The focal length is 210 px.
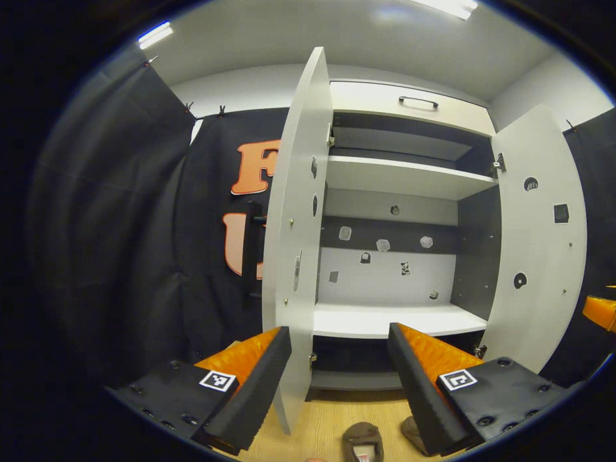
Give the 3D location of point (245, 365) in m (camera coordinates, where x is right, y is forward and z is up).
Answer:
(-0.040, 0.095, -0.087)

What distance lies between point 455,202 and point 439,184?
7.91 inches

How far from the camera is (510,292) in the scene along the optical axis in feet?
1.034

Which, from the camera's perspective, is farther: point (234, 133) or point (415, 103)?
point (234, 133)

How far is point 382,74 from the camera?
1069 millimetres

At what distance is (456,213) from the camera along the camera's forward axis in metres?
0.670

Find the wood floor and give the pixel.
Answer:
[320, 419]

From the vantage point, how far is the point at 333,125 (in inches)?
25.02

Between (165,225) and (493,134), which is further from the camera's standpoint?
(165,225)

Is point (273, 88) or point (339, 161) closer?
point (339, 161)

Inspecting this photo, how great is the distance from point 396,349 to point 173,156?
3.993 feet

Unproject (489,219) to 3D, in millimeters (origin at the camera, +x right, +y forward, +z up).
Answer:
(546, 463, 41)

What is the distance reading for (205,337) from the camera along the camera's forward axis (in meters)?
0.903

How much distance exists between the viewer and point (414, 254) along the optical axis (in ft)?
2.277

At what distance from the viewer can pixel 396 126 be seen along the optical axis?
56.1cm

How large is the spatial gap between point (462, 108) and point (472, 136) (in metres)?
0.121

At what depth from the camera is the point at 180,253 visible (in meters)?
0.892

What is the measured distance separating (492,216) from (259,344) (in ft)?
2.242
